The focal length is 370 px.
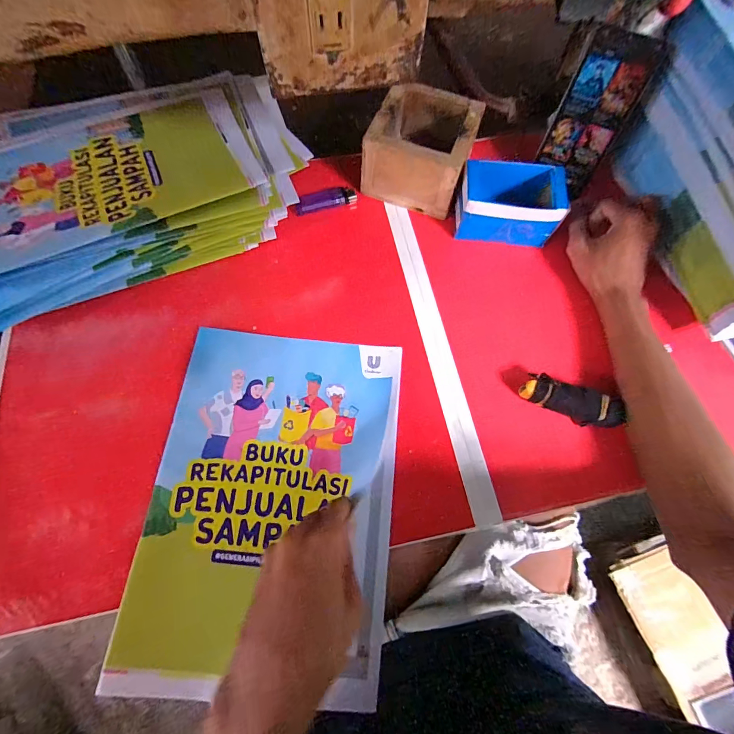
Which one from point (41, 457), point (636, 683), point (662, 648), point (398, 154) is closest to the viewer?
point (41, 457)

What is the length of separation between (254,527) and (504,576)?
29.4 centimetres

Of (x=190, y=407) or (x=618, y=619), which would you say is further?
(x=618, y=619)

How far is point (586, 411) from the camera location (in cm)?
37.7

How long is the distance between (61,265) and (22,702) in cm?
119.8

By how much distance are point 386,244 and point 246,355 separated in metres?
0.221

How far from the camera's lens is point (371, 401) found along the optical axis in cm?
38.6

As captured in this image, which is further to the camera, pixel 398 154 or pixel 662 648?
pixel 662 648

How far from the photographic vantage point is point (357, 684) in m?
0.303

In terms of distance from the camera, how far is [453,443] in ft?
1.233

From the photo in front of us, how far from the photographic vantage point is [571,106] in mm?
436

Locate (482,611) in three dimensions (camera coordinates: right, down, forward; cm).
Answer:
(13.0, 27.6, 41.4)

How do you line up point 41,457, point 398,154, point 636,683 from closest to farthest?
point 41,457 < point 398,154 < point 636,683

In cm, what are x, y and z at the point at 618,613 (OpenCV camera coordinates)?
(65.5, 64.1, 95.5)

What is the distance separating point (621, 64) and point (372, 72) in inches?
12.16

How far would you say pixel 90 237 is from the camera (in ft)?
1.188

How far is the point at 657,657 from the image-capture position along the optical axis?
853 millimetres

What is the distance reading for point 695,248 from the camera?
40.5 centimetres

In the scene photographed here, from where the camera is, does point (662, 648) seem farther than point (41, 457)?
Yes

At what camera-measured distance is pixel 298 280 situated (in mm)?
439

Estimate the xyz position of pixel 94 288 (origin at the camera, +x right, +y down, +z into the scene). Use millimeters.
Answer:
(-297, -85, 402)

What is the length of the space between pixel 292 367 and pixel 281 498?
133 mm

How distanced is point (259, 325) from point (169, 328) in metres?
0.099
